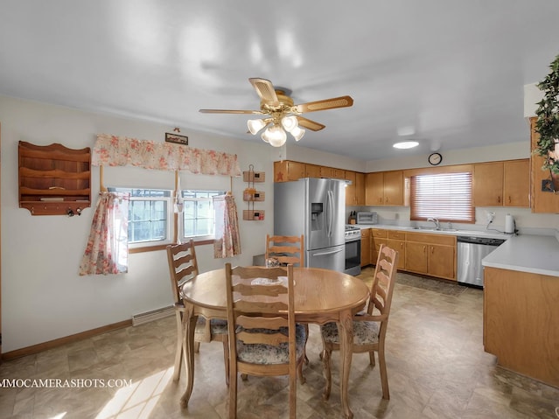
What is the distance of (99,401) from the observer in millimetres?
1813

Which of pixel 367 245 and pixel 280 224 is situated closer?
pixel 280 224

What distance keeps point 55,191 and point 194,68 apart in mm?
1895

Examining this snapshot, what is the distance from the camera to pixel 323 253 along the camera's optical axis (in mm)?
4044

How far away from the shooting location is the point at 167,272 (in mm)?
3258

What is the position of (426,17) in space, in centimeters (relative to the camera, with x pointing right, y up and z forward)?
(75, 98, 132)

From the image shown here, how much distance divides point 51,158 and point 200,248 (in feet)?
6.05

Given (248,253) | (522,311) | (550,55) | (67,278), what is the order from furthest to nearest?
(248,253) → (67,278) → (522,311) → (550,55)

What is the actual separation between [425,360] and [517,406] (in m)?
0.62

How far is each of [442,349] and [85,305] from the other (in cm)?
359

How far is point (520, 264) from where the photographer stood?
211cm

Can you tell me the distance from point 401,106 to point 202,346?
306 cm

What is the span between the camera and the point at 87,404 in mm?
1786

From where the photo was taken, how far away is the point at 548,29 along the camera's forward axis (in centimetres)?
140

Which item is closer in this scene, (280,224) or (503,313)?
(503,313)

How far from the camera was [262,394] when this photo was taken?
1.87 metres

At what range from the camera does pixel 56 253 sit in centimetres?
253

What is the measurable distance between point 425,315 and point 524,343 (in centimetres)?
116

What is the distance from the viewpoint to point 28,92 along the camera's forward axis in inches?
87.9

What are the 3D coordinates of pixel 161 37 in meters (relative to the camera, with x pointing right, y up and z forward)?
(-0.67, 0.99, 1.48)

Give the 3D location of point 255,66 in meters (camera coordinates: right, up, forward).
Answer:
(-0.17, 0.98, 1.77)

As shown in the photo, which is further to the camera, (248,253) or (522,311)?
(248,253)

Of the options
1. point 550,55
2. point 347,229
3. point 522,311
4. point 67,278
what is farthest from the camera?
point 347,229
